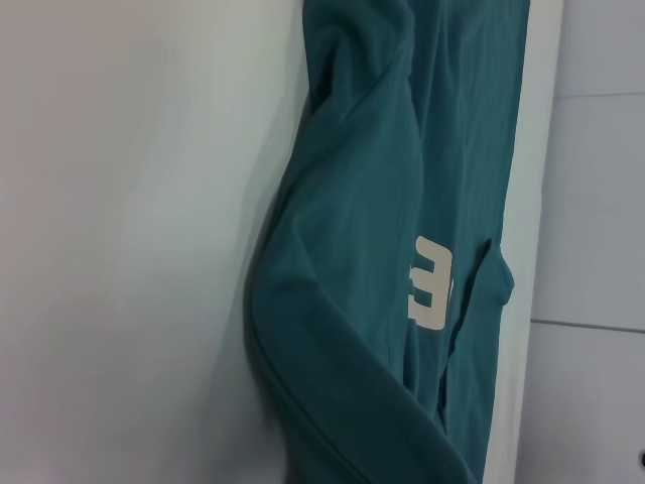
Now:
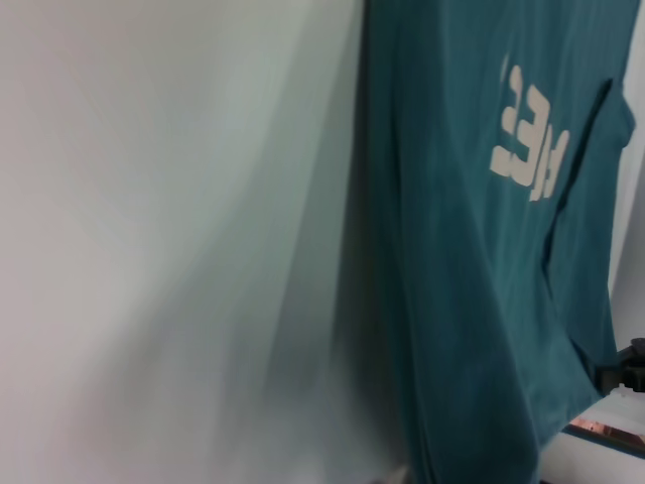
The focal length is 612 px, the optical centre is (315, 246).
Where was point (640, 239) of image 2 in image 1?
[533, 436]
